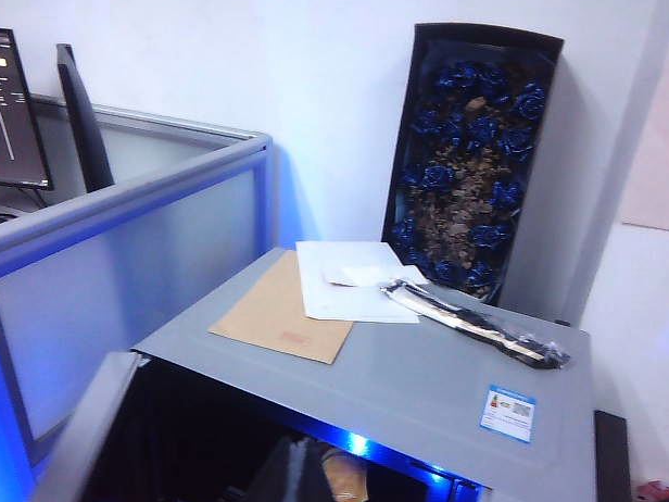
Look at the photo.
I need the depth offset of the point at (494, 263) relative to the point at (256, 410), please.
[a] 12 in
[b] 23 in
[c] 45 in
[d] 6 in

[a]

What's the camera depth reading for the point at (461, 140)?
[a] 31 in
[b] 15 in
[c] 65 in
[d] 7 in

[a]

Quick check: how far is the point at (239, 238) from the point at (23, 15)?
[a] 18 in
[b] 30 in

[b]

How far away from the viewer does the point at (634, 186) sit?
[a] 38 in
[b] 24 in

[b]

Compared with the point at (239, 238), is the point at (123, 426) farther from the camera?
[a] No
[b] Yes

[a]

